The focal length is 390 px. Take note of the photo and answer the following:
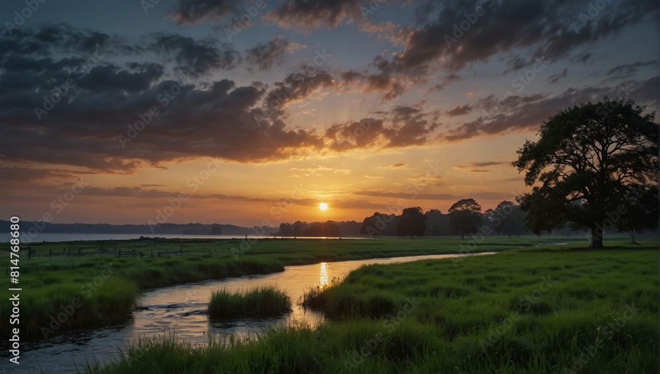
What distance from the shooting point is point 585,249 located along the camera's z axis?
43.5 meters

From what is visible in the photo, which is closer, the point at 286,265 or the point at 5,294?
the point at 5,294

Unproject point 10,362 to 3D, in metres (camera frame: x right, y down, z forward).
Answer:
(-9.91, 5.44, 12.04)

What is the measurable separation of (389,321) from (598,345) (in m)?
5.55

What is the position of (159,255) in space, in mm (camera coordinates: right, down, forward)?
(-21008, 8411, 47750)

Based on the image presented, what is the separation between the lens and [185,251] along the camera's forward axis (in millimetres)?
59812

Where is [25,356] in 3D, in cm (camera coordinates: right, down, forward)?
(-987, 548, 1256)

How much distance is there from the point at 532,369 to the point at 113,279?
2360cm

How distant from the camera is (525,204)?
47.8 meters

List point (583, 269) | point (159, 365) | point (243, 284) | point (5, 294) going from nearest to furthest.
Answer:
point (159, 365) < point (5, 294) < point (583, 269) < point (243, 284)

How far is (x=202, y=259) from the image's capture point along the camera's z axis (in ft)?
137

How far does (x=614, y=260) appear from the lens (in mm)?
29109

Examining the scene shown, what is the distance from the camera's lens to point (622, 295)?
15.5 m

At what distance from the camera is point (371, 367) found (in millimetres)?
7938

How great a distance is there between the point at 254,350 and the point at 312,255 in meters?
53.9

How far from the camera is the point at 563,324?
10.6m

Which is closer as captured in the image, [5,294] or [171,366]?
[171,366]

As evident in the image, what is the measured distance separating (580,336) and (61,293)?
69.4ft

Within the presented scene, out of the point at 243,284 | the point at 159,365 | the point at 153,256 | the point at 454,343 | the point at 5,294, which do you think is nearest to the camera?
the point at 159,365

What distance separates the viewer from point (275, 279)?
3481cm

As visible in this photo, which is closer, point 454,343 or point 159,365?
point 159,365

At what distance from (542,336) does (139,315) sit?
1754 cm

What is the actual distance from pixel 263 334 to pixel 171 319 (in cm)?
966
